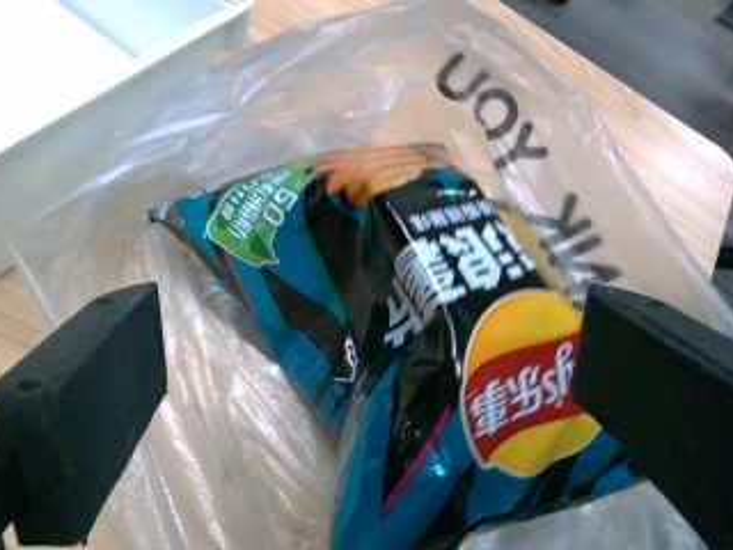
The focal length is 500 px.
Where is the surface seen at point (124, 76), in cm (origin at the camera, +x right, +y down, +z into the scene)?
(-9.6, -7.9, 18.9)

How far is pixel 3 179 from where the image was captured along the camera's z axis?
0.171m

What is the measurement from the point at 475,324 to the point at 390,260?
3.6 cm

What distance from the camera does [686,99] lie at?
1642 millimetres

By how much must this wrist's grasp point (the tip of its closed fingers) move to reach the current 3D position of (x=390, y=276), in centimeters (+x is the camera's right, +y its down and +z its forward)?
(0.9, -0.6, 5.8)

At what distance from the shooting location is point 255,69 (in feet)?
0.642

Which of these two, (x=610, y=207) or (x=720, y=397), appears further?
(x=610, y=207)

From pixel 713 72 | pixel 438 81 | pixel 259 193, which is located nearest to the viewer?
pixel 259 193

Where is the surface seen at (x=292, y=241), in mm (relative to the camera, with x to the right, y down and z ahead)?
(-29, -13, 192)

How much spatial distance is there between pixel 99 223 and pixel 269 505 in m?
0.138

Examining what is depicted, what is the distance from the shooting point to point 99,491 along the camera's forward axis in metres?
0.070

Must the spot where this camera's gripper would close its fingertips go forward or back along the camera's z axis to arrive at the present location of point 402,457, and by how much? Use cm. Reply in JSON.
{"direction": "forward", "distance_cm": 3.0}

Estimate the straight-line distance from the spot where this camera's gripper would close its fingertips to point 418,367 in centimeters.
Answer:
4.7

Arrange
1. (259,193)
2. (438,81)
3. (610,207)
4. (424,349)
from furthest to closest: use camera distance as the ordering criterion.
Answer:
1. (438,81)
2. (610,207)
3. (259,193)
4. (424,349)

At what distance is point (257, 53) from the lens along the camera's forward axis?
0.201 meters

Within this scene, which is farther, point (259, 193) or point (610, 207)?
point (610, 207)

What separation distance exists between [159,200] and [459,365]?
0.511 feet

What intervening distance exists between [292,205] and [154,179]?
71mm

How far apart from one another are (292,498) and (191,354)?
7.6 cm

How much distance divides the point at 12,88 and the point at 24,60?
0.024 meters

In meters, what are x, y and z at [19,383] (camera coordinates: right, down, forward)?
(-0.044, 0.014, 0.059)

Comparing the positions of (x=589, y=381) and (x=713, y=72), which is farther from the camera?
(x=713, y=72)

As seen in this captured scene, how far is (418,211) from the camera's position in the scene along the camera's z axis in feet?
0.551

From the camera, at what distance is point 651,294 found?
24.2cm

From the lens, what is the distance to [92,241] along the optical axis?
205 mm

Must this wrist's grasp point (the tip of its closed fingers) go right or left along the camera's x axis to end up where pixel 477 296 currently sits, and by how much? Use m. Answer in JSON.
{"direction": "right", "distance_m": 0.034}

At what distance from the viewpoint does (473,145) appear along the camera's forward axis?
0.294 m
